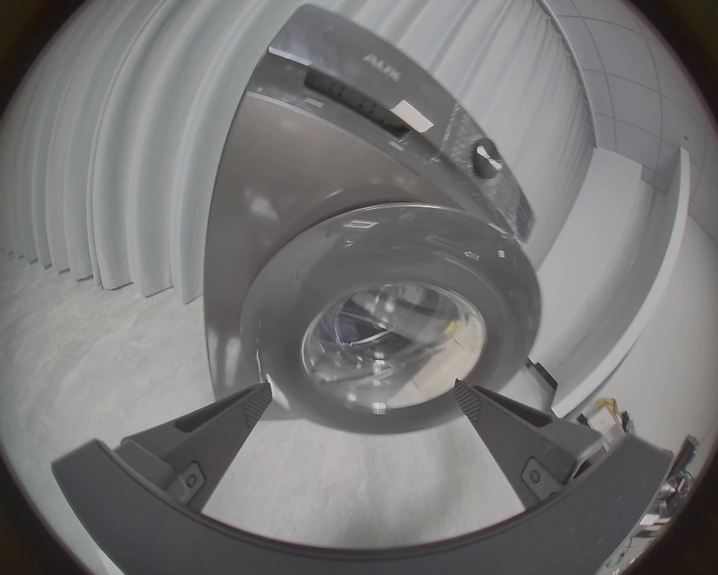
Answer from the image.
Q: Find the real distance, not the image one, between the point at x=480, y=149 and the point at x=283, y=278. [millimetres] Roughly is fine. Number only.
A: 310
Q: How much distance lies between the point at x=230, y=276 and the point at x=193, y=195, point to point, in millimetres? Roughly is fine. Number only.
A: 563
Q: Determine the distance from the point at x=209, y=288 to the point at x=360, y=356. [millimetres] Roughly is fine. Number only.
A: 377
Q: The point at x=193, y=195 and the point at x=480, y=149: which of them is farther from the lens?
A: point at x=193, y=195
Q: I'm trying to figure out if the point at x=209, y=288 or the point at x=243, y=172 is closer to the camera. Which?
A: point at x=243, y=172
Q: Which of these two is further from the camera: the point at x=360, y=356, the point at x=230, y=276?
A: point at x=360, y=356
